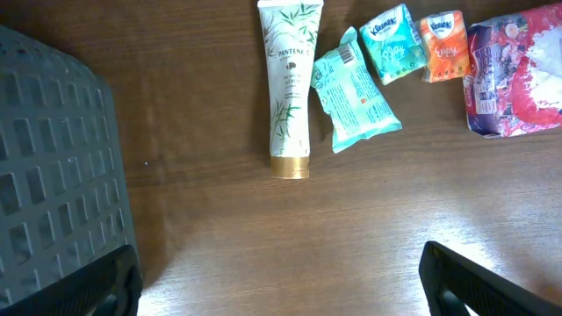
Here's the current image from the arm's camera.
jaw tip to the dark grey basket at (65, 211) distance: 23.7 cm
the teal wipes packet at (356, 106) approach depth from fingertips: 25.0 cm
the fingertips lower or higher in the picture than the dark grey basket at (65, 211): lower
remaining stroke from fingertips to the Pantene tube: 29.6 cm
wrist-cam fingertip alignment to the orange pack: right: 18.6 cm, up: 6.5 cm
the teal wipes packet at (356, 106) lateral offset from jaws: right: 8.5 cm
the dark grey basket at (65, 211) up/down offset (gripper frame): down: 7.5 cm
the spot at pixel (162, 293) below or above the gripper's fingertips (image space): below
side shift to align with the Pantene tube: right: 1.0 cm
